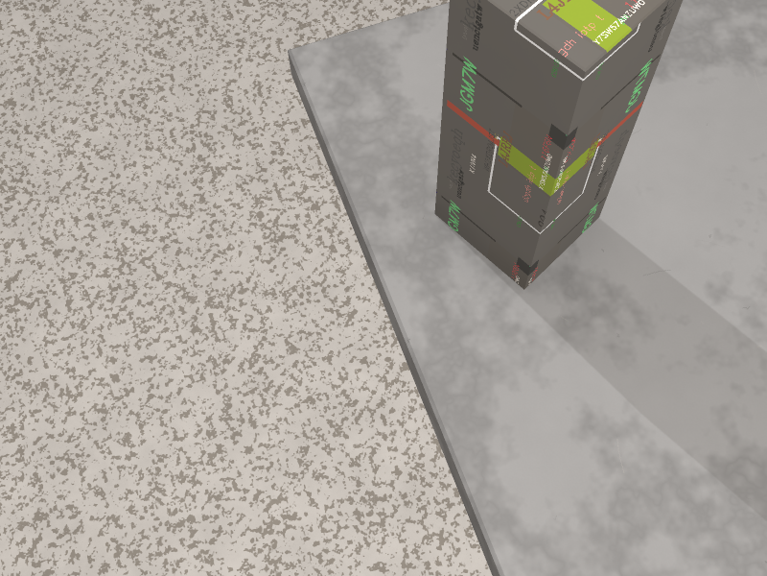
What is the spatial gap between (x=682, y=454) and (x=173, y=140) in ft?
3.827

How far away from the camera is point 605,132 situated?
0.453 m

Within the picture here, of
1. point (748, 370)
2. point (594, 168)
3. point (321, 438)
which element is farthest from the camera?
point (321, 438)

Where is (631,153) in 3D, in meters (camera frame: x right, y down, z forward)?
(0.154, -0.084, 0.591)

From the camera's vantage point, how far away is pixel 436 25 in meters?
0.637

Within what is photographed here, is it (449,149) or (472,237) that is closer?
(449,149)

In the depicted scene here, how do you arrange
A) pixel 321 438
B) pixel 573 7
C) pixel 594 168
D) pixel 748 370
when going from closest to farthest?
pixel 573 7
pixel 594 168
pixel 748 370
pixel 321 438

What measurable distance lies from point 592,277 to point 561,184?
114 millimetres

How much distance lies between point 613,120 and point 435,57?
20.5cm

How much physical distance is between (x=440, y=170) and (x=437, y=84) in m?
0.111

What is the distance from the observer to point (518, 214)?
0.494 metres

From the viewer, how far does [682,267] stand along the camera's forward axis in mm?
557

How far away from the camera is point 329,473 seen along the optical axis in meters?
1.281

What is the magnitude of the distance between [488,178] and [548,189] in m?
0.046

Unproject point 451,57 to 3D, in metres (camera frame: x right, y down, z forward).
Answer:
(0.031, -0.106, 0.438)

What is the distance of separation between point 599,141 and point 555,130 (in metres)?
0.051

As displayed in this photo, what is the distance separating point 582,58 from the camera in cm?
37.3

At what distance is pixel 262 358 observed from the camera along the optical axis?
1.354m

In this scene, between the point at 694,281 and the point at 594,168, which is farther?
the point at 694,281

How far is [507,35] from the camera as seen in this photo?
1.290ft

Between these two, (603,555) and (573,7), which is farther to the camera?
(603,555)

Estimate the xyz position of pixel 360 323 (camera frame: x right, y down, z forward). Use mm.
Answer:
(-34, 51, 1375)

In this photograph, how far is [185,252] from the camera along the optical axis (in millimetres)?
1429
